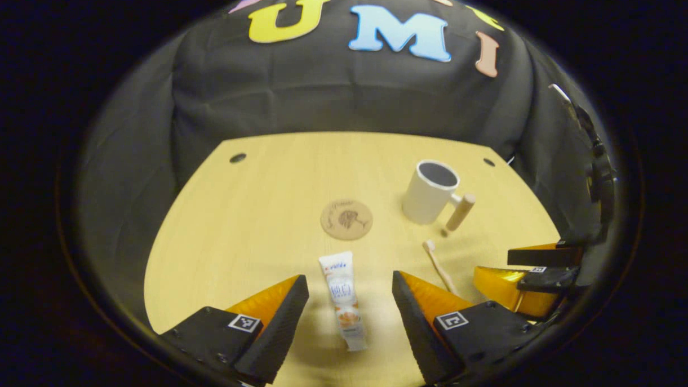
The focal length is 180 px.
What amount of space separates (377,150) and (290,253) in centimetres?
41.2

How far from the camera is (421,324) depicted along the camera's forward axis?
0.205 feet

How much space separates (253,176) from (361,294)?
38.3 centimetres

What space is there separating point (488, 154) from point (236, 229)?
933 millimetres

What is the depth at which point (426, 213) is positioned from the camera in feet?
0.99

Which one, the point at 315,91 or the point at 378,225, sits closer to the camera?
the point at 378,225

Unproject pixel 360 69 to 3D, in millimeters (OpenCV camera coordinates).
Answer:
(54, -498, 493)

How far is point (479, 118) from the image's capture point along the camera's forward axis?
0.53 metres

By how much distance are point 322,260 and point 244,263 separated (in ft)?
0.43

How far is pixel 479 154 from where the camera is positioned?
56.7 centimetres

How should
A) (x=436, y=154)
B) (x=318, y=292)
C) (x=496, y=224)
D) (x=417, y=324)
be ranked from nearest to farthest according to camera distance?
(x=417, y=324) → (x=318, y=292) → (x=496, y=224) → (x=436, y=154)

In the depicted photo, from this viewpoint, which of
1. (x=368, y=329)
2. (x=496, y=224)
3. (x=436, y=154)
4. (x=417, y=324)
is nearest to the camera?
(x=417, y=324)

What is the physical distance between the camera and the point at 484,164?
1.695 ft

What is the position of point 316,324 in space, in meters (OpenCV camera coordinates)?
(-0.040, 0.200, 0.181)

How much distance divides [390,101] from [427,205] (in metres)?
0.50

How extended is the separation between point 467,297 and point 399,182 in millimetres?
321

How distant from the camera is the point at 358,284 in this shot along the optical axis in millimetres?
232

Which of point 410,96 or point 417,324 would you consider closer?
point 417,324

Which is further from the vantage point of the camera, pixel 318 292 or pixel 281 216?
pixel 281 216

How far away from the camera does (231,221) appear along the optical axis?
12.02 inches

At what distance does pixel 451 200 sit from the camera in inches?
10.35

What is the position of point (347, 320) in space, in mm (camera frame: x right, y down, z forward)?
(3, 180, 173)

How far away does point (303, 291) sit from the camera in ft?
0.40
